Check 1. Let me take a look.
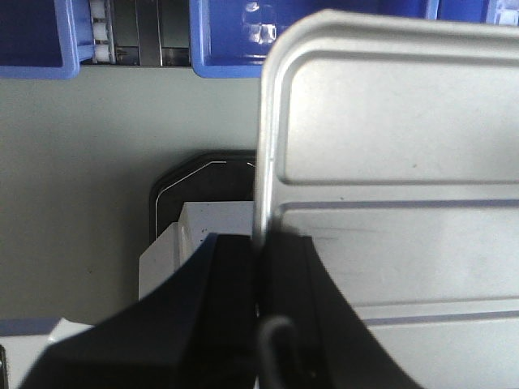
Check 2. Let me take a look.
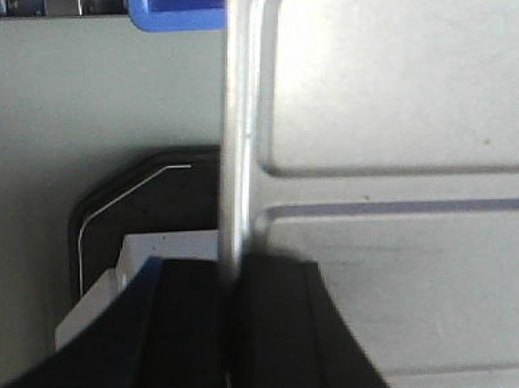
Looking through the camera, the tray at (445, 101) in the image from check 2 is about 135 millimeters away.
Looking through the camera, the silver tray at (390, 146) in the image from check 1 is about 133 millimeters away.
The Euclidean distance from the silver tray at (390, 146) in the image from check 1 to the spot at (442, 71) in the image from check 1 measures 29 millimeters.
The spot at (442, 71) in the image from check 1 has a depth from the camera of 131 millimeters.
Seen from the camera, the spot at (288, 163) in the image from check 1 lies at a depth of 129 millimeters.
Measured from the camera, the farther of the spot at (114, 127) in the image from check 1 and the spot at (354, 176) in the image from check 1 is the spot at (114, 127) in the image from check 1.
